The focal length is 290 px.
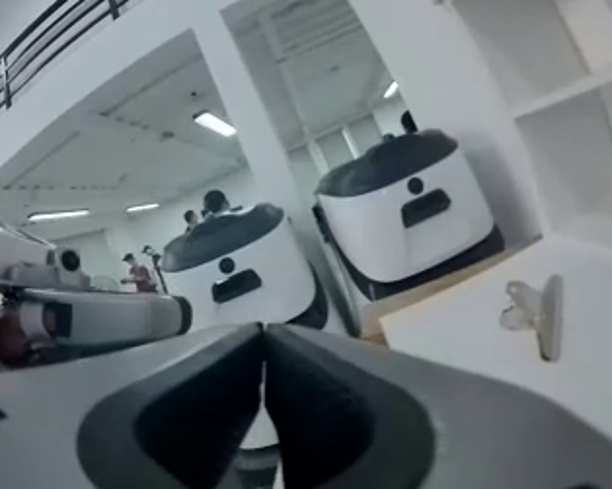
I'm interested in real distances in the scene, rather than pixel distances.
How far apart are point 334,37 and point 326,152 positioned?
2.93 meters

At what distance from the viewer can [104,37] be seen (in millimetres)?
1505

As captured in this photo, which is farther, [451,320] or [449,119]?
[449,119]

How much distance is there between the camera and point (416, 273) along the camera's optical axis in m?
0.92

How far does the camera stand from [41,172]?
2.75m

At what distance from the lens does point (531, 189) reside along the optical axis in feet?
2.77

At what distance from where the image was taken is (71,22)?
164.9 centimetres

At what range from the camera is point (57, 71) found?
1570 millimetres

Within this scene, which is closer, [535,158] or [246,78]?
[535,158]

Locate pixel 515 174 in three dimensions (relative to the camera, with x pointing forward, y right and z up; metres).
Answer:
(0.892, 0.721, 0.207)

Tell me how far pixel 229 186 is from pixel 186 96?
9.838ft

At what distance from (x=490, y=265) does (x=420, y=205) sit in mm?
276

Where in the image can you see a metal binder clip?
(536, 310)

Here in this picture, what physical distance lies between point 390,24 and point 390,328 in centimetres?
139.2

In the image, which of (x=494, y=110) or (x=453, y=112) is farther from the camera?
(x=453, y=112)

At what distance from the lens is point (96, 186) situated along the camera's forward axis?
3992mm

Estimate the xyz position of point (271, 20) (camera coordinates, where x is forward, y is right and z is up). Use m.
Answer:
(2.100, -0.262, 1.966)

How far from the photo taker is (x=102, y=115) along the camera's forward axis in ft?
7.57
